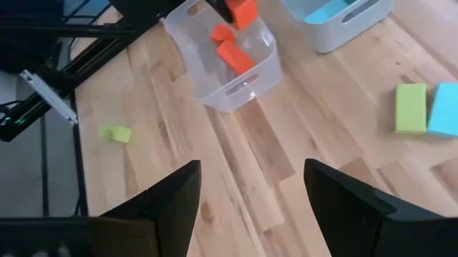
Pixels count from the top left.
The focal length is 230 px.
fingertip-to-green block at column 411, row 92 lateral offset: right: 206 millimetres
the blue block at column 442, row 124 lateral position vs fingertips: right: 225 millimetres
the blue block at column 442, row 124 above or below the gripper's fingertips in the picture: above
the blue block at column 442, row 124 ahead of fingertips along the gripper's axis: 149 millimetres
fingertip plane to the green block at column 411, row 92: 184 millimetres
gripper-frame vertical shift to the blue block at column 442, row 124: down: 30 millimetres
